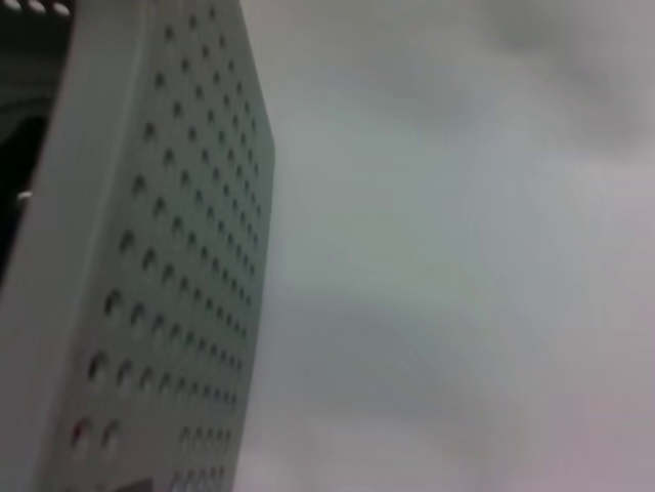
Find the difference in distance from the camera, the spot at column 286, row 459 versus the spot at column 185, row 333. Give it in inches. Round it.
=> approx. 3 inches
Which sits further from the lens, the spot at column 620, row 341 or the spot at column 466, row 49?
=> the spot at column 466, row 49
i need the depth for the spot at column 611, row 83
Give it in inches. Round it.
=> approx. 10 inches
What's the camera's distance to the spot at column 581, row 234 in inches? Round it.
=> approx. 9 inches
